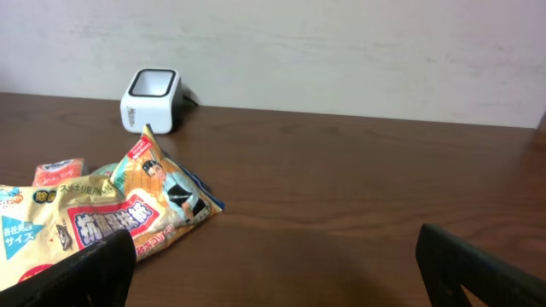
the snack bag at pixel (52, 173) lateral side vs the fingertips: left
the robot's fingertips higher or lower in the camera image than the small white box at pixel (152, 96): lower
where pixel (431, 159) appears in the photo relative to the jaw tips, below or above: above
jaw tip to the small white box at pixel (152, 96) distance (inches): 18
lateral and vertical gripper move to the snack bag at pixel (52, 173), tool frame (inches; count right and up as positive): (-11, -4)
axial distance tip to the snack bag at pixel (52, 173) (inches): 9
